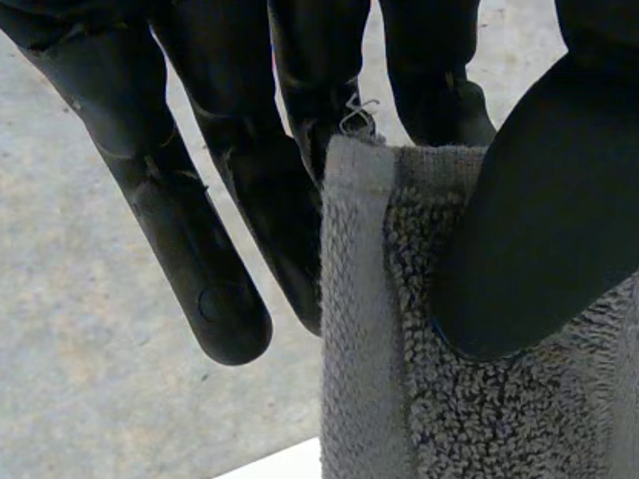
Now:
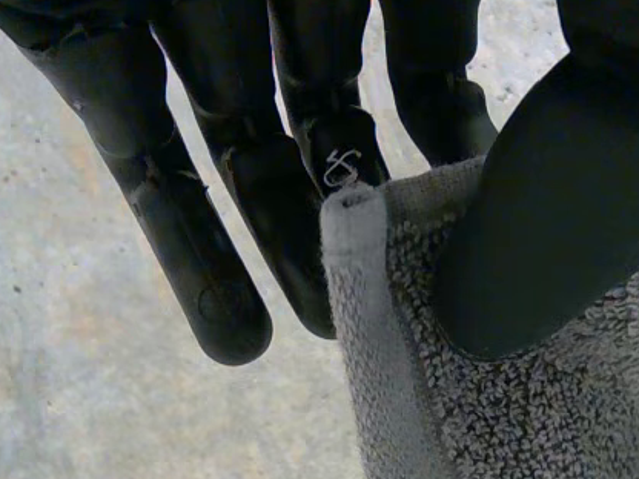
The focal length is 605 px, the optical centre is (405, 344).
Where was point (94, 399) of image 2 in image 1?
out of view
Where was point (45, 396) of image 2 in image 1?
out of view
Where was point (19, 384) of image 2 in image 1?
out of view
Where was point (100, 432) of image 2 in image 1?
out of view
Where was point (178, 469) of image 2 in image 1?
out of view
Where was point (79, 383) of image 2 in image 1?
out of view
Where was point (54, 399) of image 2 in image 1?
out of view
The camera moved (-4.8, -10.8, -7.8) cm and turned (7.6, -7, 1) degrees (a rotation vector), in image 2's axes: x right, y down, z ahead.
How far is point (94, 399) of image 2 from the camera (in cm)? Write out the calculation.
Match in image 1: out of view, so can't triangulate
Depth ≈ 62.9 cm
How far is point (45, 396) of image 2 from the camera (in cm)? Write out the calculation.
Match in image 1: out of view, so can't triangulate
Depth ≈ 61.7 cm
